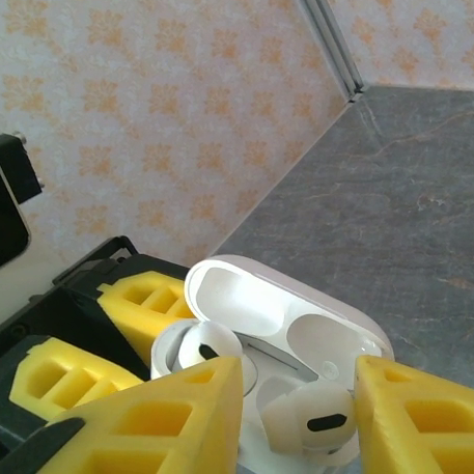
Question: To reach the white earbud located at (311, 419) from the image centre, should the gripper move away from or towards the image's right edge?
Answer: Towards

Question: From the viewpoint of someone looking back toward the camera, is the white earbud located at (311, 419) on their right or left?
Answer: Left

